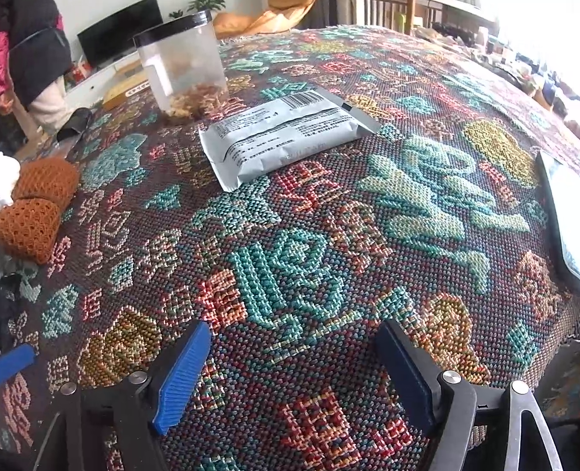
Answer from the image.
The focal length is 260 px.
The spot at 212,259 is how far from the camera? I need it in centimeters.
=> The distance from the camera to the spot at 212,259 is 14.6 centimeters.
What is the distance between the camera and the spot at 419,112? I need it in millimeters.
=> From the lens, the spot at 419,112 is about 226 millimeters away.
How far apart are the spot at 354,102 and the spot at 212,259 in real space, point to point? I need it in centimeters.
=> The distance separating the spot at 354,102 and the spot at 212,259 is roughly 19.9 centimeters.
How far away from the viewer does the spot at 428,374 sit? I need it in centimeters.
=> Seen from the camera, the spot at 428,374 lies at a depth of 6.8 centimeters.
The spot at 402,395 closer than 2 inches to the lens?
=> no
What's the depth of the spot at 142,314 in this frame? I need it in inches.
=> In this image, the depth of the spot at 142,314 is roughly 5.1 inches.
